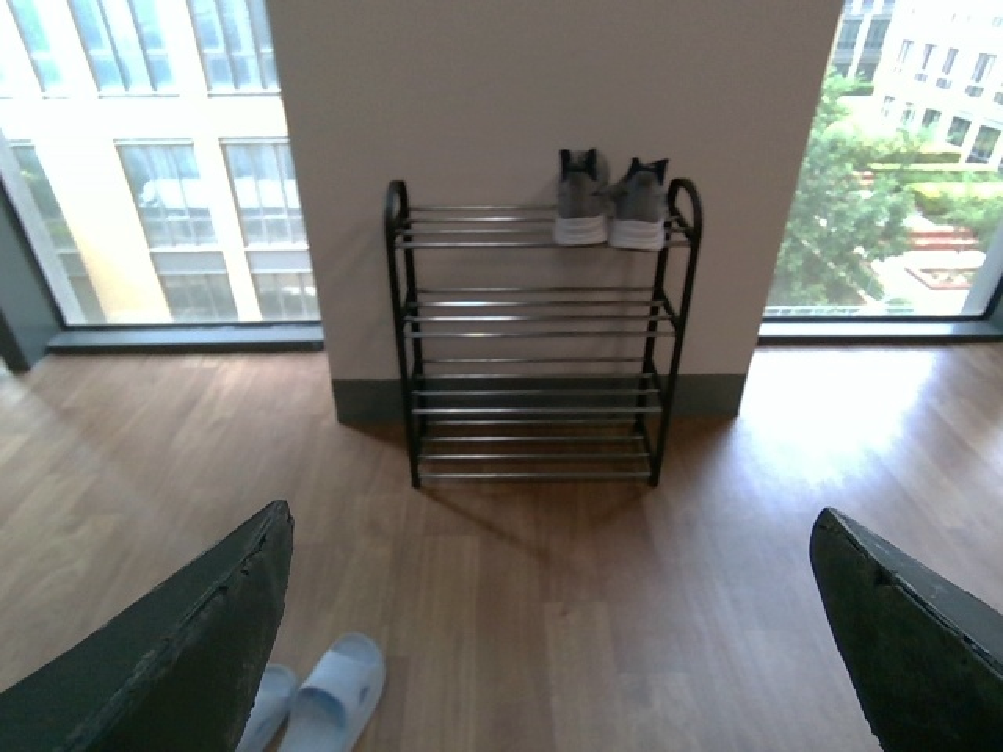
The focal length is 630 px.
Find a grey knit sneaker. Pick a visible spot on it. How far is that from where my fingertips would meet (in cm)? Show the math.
Where the fingertips would meet: at (551, 523), depth ≈ 10.0 cm
Grey knit sneaker: at (638, 195), depth ≈ 99.0 cm
Ahead = object depth - fingertip depth = 99.0 - 10.0 = 89.0 cm
Right of the fingertips ≈ 20.9 cm
Down from the fingertips ≈ -32.2 cm
Straight-line distance = √(ahead² + right² + down²) = √(89.0² + 20.9² + (-32.2)²) = 96.9 cm
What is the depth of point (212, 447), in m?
1.298
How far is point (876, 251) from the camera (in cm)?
163.2
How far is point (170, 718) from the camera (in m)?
0.068
